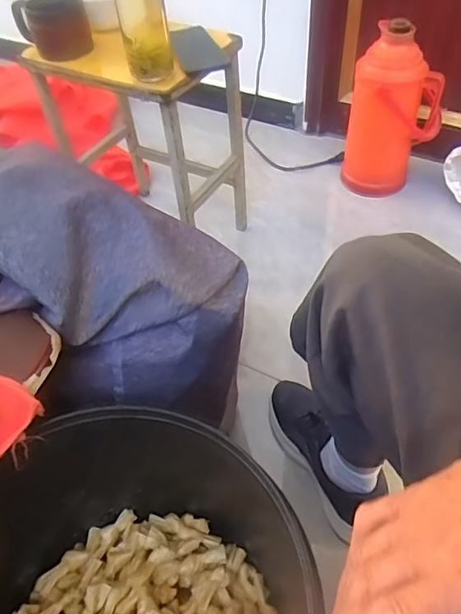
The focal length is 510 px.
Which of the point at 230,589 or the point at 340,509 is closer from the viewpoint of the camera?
the point at 230,589

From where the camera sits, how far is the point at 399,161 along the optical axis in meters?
1.15

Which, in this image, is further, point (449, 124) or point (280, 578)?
point (449, 124)

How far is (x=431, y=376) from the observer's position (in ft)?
1.20

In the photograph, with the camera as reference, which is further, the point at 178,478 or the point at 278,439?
the point at 278,439

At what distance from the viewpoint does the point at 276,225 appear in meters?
1.20

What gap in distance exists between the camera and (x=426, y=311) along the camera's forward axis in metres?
0.37

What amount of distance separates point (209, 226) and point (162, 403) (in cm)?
69.4

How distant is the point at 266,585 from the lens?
598mm

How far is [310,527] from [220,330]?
0.38 m

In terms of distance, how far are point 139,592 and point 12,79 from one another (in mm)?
1492

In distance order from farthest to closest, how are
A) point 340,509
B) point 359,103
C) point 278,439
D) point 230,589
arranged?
point 359,103 > point 278,439 > point 340,509 > point 230,589

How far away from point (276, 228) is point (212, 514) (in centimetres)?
73.2

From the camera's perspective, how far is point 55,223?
1.627ft

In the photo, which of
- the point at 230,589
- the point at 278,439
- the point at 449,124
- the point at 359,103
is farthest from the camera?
the point at 449,124

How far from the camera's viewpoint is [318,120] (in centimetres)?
137.7

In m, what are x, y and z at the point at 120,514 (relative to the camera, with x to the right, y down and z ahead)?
(-0.132, 0.248, 0.619)

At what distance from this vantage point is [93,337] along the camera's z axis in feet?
1.74

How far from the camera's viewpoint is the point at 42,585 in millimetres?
580

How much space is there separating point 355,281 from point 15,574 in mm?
487

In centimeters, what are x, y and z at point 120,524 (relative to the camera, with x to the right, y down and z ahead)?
(-13.0, 25.7, 61.3)

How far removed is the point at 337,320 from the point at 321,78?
1.03m

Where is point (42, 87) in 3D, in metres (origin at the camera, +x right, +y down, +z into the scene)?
(-0.324, -0.379, 0.879)
